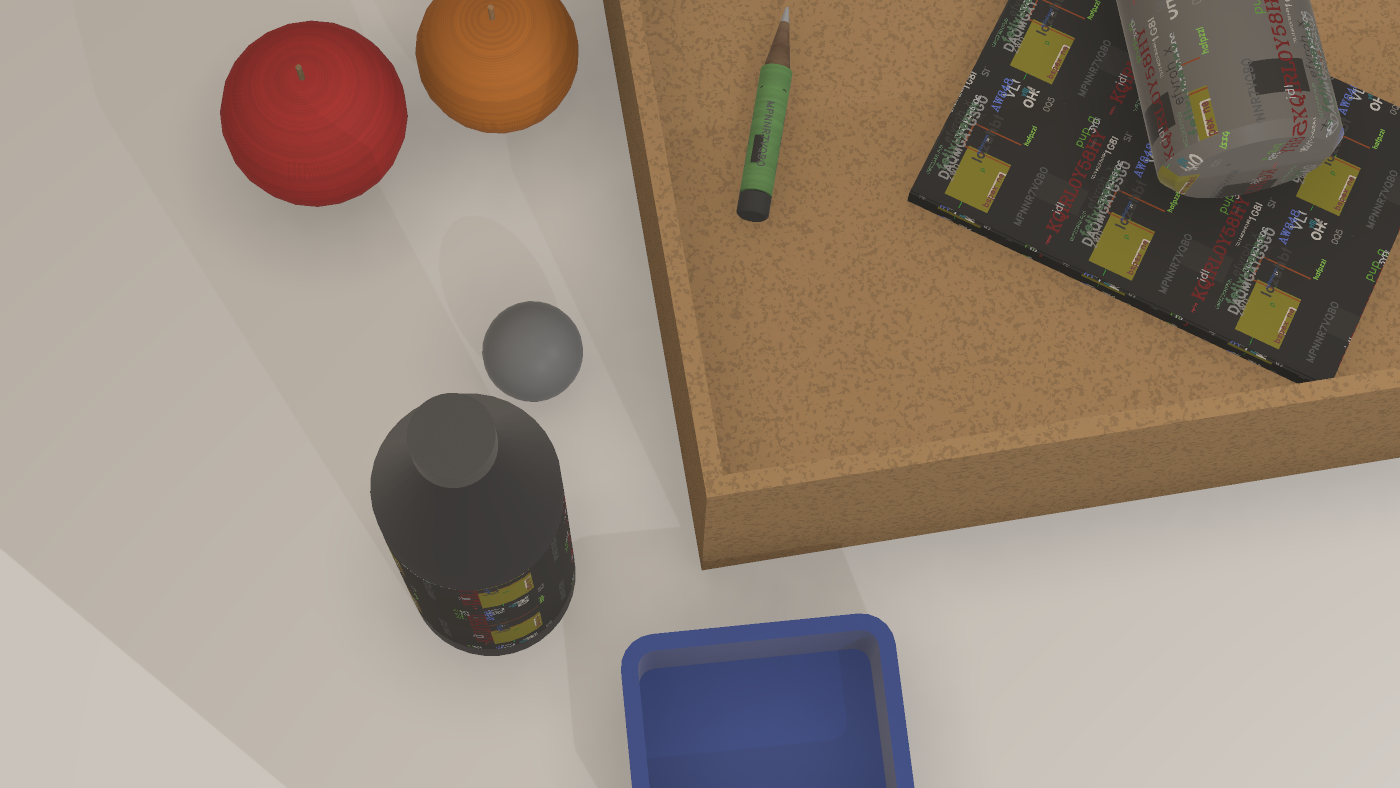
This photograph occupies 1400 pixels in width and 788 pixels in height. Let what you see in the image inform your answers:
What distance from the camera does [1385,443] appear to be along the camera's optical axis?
0.987m

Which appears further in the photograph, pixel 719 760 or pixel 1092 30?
pixel 1092 30

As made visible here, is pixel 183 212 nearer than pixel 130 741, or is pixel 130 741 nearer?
pixel 130 741

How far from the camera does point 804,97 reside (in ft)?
3.477

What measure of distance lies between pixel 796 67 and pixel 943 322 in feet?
0.448

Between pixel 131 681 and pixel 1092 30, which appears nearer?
pixel 131 681

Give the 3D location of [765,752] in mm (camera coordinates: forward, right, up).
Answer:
(972, 27, -148)

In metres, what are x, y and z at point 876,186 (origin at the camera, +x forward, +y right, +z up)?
(1.048, 0.078, 0.092)

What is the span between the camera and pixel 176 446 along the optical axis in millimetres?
1010

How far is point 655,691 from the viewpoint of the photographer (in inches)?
38.52

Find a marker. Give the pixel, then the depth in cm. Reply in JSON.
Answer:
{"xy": [766, 128], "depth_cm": 103.9}

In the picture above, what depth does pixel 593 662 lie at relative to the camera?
3.231 ft

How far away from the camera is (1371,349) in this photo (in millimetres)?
1028

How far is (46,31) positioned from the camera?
106.7 cm

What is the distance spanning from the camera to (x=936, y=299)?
1.032 meters

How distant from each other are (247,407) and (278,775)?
6.28 inches

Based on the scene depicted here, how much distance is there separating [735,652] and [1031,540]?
13.9 centimetres

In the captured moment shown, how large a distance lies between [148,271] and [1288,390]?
488 millimetres
